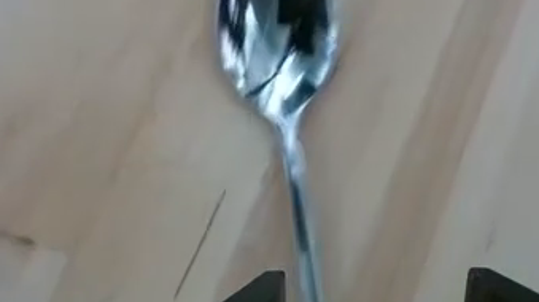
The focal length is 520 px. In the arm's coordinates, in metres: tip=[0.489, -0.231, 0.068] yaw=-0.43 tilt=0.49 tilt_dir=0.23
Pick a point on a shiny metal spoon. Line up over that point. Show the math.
Shiny metal spoon: at (280, 19)
Spot straight below the gripper: (277, 244)
Error right in the image: about -0.002 m
Error up in the image: about 0.073 m
Image right, in the arm's axes = (cos(yaw), sin(yaw)) = (cos(-0.43), sin(-0.43)) = (0.909, -0.417)
Image up, in the arm's axes = (-sin(yaw), cos(yaw)) = (0.417, 0.909)
Move = error right * image right + error up * image up = -0.002 * (0.909, -0.417) + 0.073 * (0.417, 0.909) = (0.029, 0.067) m
Goal = tip + move = (0.489, -0.231) + (0.029, 0.067) = (0.518, -0.164) m
Distance to move = sqrt(0.029^2 + 0.067^2) = 0.073 m
Lined up before moving (within 0.02 m)? 0.073 >= 0.02, so no
